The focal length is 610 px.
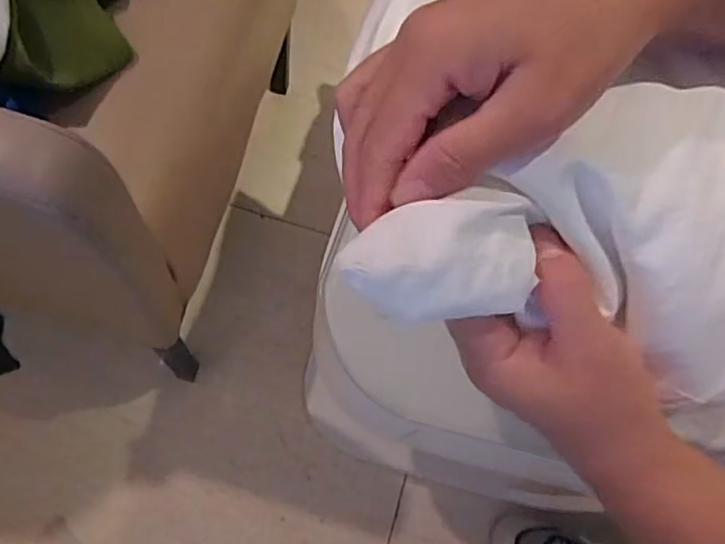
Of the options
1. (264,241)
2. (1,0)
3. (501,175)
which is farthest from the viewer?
(264,241)

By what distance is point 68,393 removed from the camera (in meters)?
0.972

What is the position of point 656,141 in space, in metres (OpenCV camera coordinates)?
(0.107, -0.047, 0.245)

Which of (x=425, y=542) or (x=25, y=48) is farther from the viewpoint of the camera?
(x=425, y=542)

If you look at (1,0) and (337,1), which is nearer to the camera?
(1,0)

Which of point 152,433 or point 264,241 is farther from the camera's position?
point 264,241

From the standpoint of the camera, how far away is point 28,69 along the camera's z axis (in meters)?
0.576

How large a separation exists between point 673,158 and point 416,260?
0.342 ft

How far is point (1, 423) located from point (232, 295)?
1.480 ft

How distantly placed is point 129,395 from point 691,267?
3.012 ft

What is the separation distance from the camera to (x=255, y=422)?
987 millimetres

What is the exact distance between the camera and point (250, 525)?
0.932 meters

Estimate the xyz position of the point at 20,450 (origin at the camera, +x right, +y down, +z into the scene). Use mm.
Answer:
(-566, 294, 935)

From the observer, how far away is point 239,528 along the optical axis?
0.928 metres

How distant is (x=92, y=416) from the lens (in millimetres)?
965

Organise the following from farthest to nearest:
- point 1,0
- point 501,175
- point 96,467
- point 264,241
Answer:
point 264,241 > point 96,467 > point 1,0 > point 501,175

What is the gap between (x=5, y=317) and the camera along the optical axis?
976 mm

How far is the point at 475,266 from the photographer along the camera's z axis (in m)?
0.224

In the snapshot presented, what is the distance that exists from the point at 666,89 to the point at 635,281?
0.239 feet

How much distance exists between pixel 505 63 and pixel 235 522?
89.5 centimetres

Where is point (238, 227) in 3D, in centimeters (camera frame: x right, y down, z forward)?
(-23.1, -8.0, 112.1)

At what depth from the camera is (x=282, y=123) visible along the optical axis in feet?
3.965

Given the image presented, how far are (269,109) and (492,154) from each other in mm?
1054
